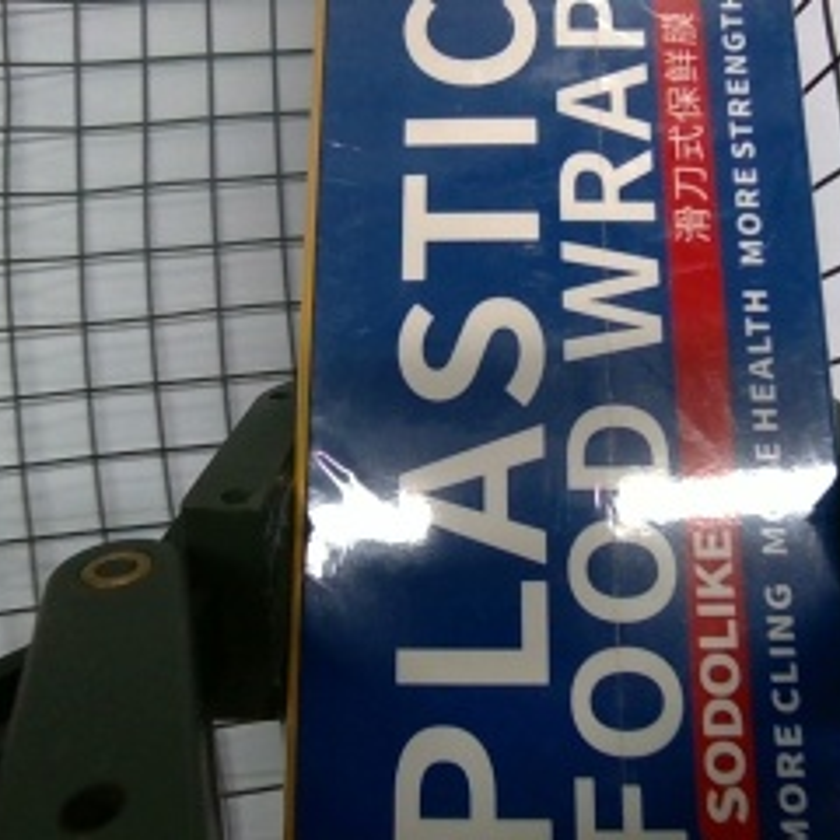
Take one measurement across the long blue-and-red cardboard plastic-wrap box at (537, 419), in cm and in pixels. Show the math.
Physical size ≈ 4.9 cm
Opposite edges: (306, 419), (834, 419)
Size in pixels = 834 - 306 = 528 px
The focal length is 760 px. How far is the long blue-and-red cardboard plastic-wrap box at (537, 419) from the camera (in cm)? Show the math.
Distance from the camera = focal length · physical size / size in pixels = 760 · 4.9 / 528 = 7.1 cm
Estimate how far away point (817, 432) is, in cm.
7.0
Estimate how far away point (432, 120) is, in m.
0.07
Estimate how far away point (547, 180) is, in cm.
7.4
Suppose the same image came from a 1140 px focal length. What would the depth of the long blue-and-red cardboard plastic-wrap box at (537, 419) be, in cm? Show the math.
Distance from the camera = focal length · physical size / size in pixels = 1140 · 4.9 / 528 = 10.6 cm
